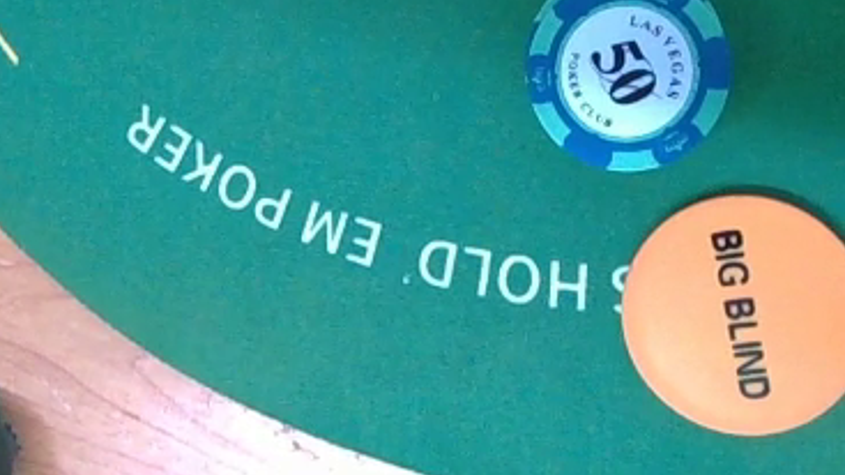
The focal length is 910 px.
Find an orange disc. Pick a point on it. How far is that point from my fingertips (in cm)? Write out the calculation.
Where the fingertips would meet: at (451, 447), depth ~ 9.5 cm
Orange disc: at (744, 291), depth ~ 18.3 cm
Forward = object depth - fingertip depth = 18.3 - 9.5 = 8.8 cm
Right of the fingertips ~ 6.1 cm
Down from the fingertips ~ 0.0 cm
Distance = sqrt(forward**2 + right**2 + down**2) = sqrt(8.8**2 + 6.1**2 + 0.0**2) = 10.7 cm
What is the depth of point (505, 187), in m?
0.200
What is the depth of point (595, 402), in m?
0.195
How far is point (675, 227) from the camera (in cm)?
18.7
